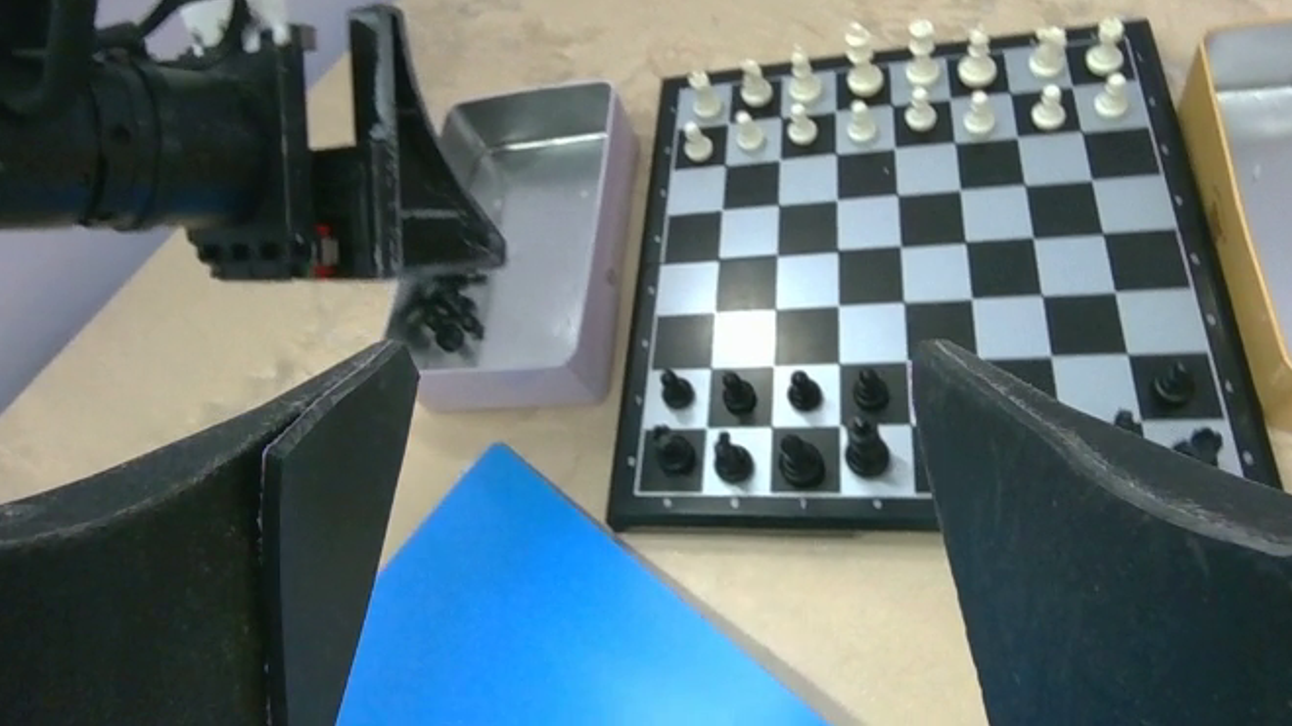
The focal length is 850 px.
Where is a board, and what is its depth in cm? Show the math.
Location: (1009, 239)
Opposite edges: (632, 323), (1213, 251)
Size in pixels = sqrt((1213 - 632)^2 + (323 - 251)^2) = 585 px
Actual size ≈ 27.9 cm
Distance = focal length * actual size / size in pixels = 850 * 27.9 / 585 = 40.5 cm
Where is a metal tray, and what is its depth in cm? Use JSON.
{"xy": [541, 141], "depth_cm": 55.6}
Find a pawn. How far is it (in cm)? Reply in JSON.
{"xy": [1048, 116], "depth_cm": 44.3}
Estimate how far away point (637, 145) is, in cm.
53.1
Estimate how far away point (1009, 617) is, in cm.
10.9
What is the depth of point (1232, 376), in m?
0.356
